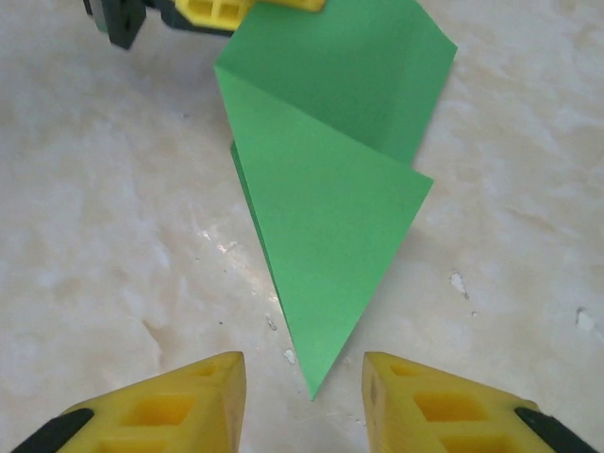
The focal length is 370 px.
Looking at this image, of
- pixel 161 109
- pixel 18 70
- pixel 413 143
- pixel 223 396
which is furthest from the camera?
pixel 18 70

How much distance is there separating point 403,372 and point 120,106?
235 millimetres

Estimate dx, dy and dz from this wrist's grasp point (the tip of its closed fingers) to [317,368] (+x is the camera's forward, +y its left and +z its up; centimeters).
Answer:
(5.2, -0.5, -1.9)

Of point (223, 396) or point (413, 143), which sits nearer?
point (223, 396)

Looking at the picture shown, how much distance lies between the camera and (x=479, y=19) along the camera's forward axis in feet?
0.726

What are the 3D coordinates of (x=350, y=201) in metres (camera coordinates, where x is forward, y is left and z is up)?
(0.143, -0.019, 0.011)

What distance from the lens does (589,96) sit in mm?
191

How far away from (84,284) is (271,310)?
100 millimetres

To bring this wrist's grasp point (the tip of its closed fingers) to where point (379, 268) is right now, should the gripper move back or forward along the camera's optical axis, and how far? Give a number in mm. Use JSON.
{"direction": "forward", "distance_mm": 50}

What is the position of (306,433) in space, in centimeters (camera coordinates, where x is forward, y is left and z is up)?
(15.0, -0.2, -8.3)

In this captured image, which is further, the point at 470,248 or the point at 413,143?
the point at 413,143

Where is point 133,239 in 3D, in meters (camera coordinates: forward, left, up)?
(0.196, 0.089, -0.005)

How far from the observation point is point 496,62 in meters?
0.207

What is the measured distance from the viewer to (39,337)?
182 mm

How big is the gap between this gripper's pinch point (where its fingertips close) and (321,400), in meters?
0.071

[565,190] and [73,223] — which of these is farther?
[73,223]

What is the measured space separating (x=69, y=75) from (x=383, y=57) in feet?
0.702

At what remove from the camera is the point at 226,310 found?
6.87 inches

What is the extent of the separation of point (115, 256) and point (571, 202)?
0.226 metres

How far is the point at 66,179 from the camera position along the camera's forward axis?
218mm

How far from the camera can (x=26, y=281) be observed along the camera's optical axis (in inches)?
7.67

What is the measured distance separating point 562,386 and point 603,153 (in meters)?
0.113

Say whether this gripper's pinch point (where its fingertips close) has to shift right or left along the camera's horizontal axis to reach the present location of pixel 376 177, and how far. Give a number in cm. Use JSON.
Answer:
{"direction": "right", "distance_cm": 2.8}

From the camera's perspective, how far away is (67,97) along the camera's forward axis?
0.801ft

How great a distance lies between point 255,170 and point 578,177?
154mm

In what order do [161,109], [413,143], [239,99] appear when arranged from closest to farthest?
1. [239,99]
2. [413,143]
3. [161,109]

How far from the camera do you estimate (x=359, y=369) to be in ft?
0.514
